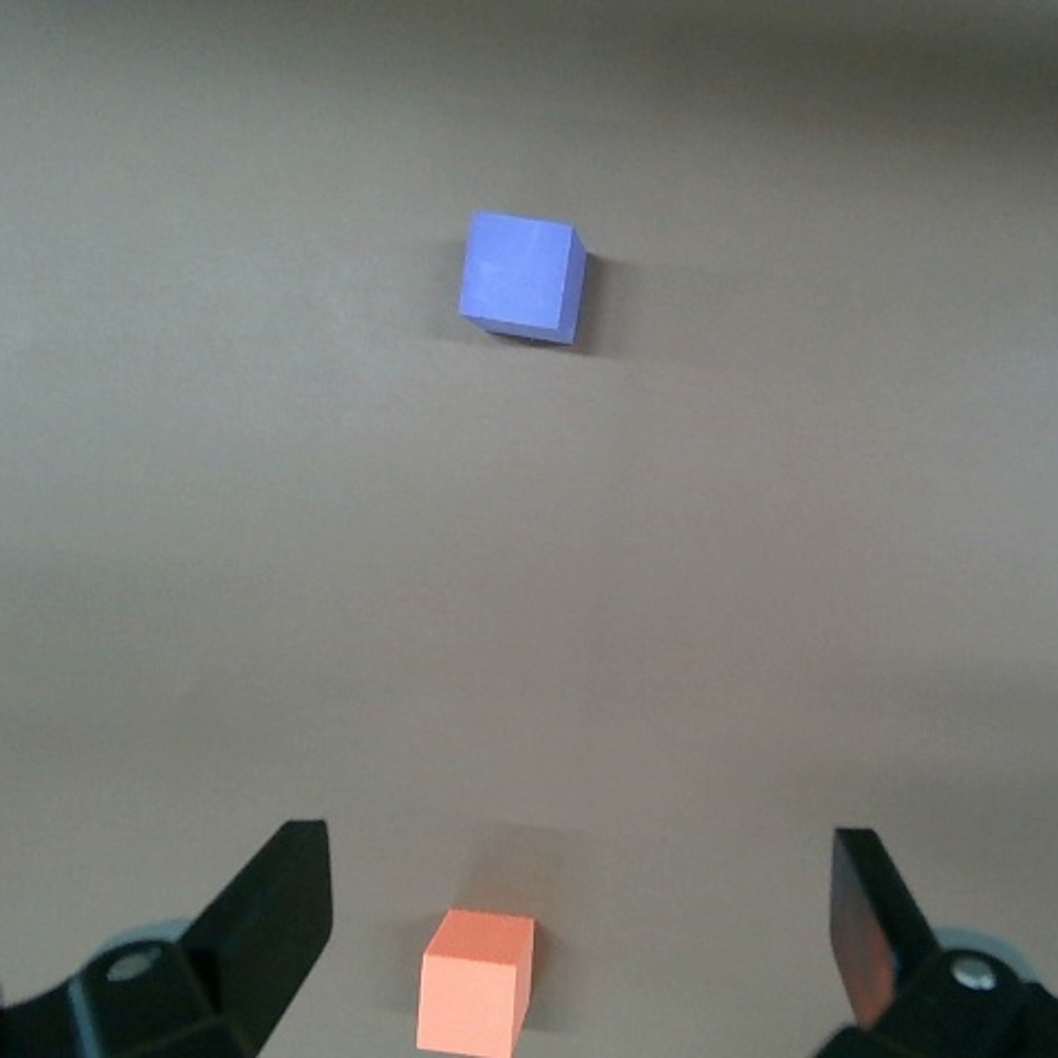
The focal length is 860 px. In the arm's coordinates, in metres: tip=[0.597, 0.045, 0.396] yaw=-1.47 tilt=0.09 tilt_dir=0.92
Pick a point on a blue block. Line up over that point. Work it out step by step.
Blue block: pixel (523, 265)
Going straight down, the gripper lands at: (662, 590)
Gap right in the image ≈ -0.076 m
Gap up in the image ≈ 0.196 m
Image right, in the arm's axes = (cos(yaw), sin(yaw)) = (cos(-1.47), sin(-1.47)) = (0.101, -0.995)
Image up, in the arm's axes = (-sin(yaw), cos(yaw)) = (0.995, 0.101)
Move = gap right · image right + gap up · image up = -0.076 · (0.101, -0.995) + 0.196 · (0.995, 0.101) = (0.187, 0.095) m
New position = tip + move = (0.597, 0.045) + (0.187, 0.095) = (0.784, 0.140) m
Distance to move = √(0.187² + 0.095²) = 0.210 m
Lined up to begin with (within 0.02 m)? 0.210 ≥ 0.02, so no
